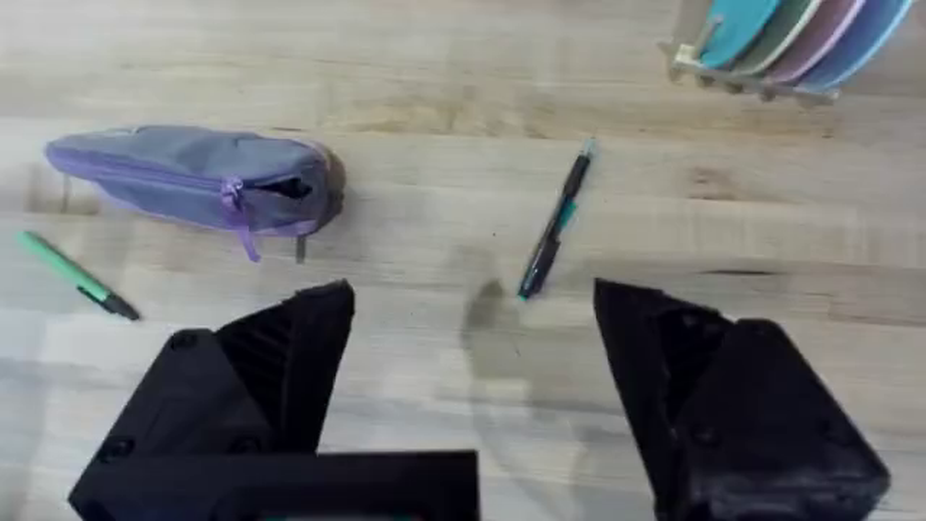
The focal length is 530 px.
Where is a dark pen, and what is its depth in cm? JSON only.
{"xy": [557, 217], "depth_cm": 43.9}
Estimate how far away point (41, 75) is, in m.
0.513
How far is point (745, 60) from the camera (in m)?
0.376
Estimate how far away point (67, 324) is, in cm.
48.6
